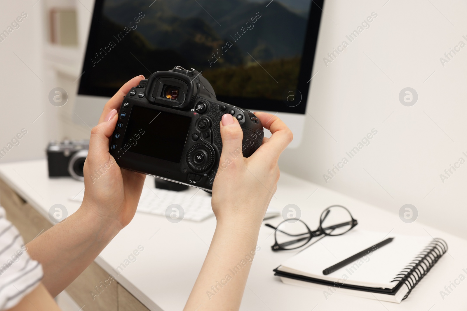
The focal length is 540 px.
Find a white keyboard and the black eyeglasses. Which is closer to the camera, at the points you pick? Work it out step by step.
White keyboard: at (170, 198), depth ≈ 82.4 cm
Black eyeglasses: at (305, 235), depth ≈ 71.8 cm
Compare the depths: 71.8 < 82.4
Closer to the camera: black eyeglasses
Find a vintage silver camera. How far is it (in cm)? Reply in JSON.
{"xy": [67, 158], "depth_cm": 91.2}
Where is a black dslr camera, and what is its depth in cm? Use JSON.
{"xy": [178, 129], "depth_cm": 62.5}
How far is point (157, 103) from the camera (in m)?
0.624
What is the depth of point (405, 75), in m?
0.789
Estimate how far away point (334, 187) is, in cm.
92.6
